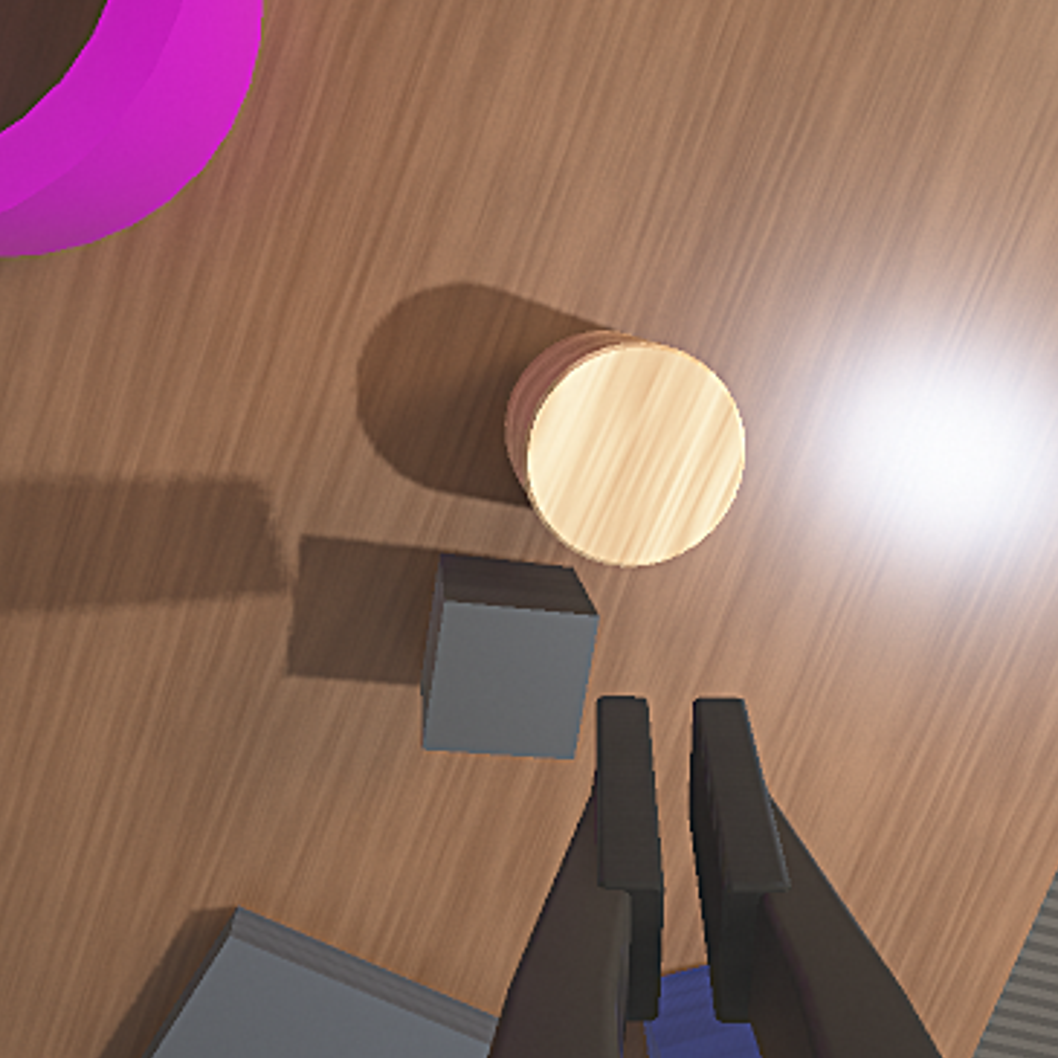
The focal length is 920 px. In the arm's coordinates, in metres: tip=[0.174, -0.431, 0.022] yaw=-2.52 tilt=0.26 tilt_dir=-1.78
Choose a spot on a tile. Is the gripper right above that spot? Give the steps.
Tile: at (305, 1042)
Spot straight below the gripper: (578, 584)
Error right in the image ≈ -0.056 m
Error up in the image ≈ -0.088 m
Image right, in the arm's axes = (cos(yaw), sin(yaw)) = (cos(-2.52), sin(-2.52)) = (-0.813, -0.582)
Image up, in the arm's axes = (-sin(yaw), cos(yaw)) = (0.582, -0.813)
Move = error right × image right + error up × image up = -0.056 × (-0.813, -0.582) + (-0.088) × (0.582, -0.813) = (-0.006, 0.104) m
Target = tip + move = (0.174, -0.431) + (-0.006, 0.104) = (0.168, -0.327) m
Length of the move = √((-0.006)² + 0.104²) = 0.104 m
Lined up (within 0.02 m)? 0.104 ≥ 0.02, so no
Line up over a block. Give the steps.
Block: at (505, 659)
Spot straight below the gripper: (578, 584)
Error right in the image ≈ -0.018 m
Error up in the image ≈ -0.002 m
Image right, in the arm's axes = (cos(yaw), sin(yaw)) = (cos(-2.52), sin(-2.52)) = (-0.813, -0.582)
Image up, in the arm's axes = (-sin(yaw), cos(yaw)) = (0.582, -0.813)
Move = error right × image right + error up × image up = -0.018 × (-0.813, -0.582) + (-0.002) × (0.582, -0.813) = (0.013, 0.012) m
Target = tip + move = (0.174, -0.431) + (0.013, 0.012) = (0.187, -0.419) m
Length of the move = √(0.013² + 0.012²) = 0.018 m
Lined up before moving (within 0.02 m)? 0.018 < 0.02, so yes
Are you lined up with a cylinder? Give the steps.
Cylinder: at (624, 447)
Spot straight below the gripper: (578, 584)
Error right in the image ≈ 0.001 m
Error up in the image ≈ 0.035 m
Image right, in the arm's axes = (cos(yaw), sin(yaw)) = (cos(-2.52), sin(-2.52)) = (-0.813, -0.582)
Image up, in the arm's axes = (-sin(yaw), cos(yaw)) = (0.582, -0.813)
Move = error right × image right + error up × image up = 0.001 × (-0.813, -0.582) + 0.035 × (0.582, -0.813) = (0.020, -0.029) m
Target = tip + move = (0.174, -0.431) + (0.020, -0.029) = (0.194, -0.460) m
Length of the move = √(0.020² + (-0.029)²) = 0.035 m
Lined up (within 0.02 m)? 0.035 ≥ 0.02, so no
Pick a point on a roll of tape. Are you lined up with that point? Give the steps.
Roll of tape: at (42, 169)
Spot straight below the gripper: (578, 584)
Error right in the image ≈ -0.076 m
Error up in the image ≈ 0.074 m
Image right, in the arm's axes = (cos(yaw), sin(yaw)) = (cos(-2.52), sin(-2.52)) = (-0.813, -0.582)
Image up, in the arm's axes = (-sin(yaw), cos(yaw)) = (0.582, -0.813)
Move = error right × image right + error up × image up = -0.076 × (-0.813, -0.582) + 0.074 × (0.582, -0.813) = (0.105, -0.016) m
Target = tip + move = (0.174, -0.431) + (0.105, -0.016) = (0.279, -0.447) m
Length of the move = √(0.105² + (-0.016)²) = 0.106 m
Lined up (within 0.02 m)? 0.106 ≥ 0.02, so no
